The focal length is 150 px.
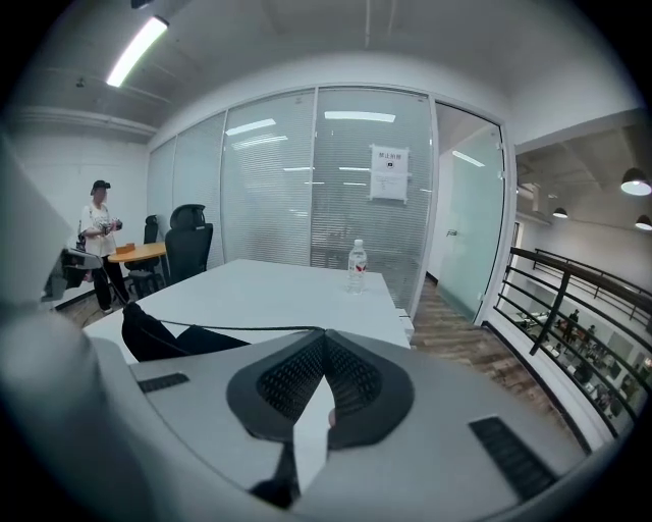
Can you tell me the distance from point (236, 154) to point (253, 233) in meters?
0.90

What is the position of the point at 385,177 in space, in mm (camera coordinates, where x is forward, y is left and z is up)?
(1176, -497, 676)

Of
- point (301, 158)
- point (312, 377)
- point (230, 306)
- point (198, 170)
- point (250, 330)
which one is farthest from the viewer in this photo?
point (198, 170)

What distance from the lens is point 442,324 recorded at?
1395 millimetres

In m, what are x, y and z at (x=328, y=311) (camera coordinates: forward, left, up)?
(0.504, -0.005, -0.182)

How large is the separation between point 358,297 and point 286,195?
1.17 metres

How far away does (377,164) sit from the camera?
1159 mm

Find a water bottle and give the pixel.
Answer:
(357, 268)

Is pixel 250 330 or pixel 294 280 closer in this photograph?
pixel 250 330

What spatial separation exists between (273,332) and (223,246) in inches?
66.05

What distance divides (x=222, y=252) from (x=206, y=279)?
1.19m

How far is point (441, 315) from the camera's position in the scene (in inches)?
61.30

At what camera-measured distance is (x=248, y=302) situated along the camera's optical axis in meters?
0.52

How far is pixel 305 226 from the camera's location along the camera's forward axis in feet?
4.60

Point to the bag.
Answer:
[153,335]

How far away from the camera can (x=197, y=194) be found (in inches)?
59.63

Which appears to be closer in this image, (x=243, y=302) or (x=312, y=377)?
(x=312, y=377)

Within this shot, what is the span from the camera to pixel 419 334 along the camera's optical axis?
128.5 cm

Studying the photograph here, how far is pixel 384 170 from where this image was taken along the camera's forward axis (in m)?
1.16
